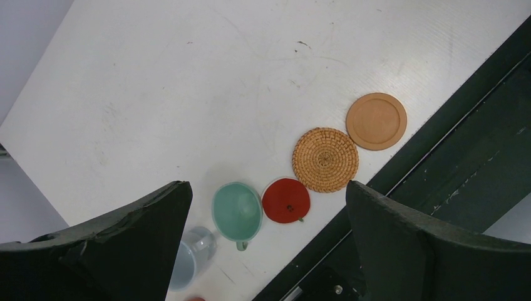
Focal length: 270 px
### In the picture, does the path from the tan round coaster at [325, 153] to the mint green cup at [237, 204] go down or up?
A) up B) down
B

### Which way must the red coaster at [286, 195] move, left or right in the image, to line up with the gripper?
A) left B) right
A

### is the tan round coaster at [325, 153] left of my fingertips?
A) Yes B) No
B

### Which side of the jaws is the mint green cup at [237, 204] on in the picture, left or right?
A) left B) right
A

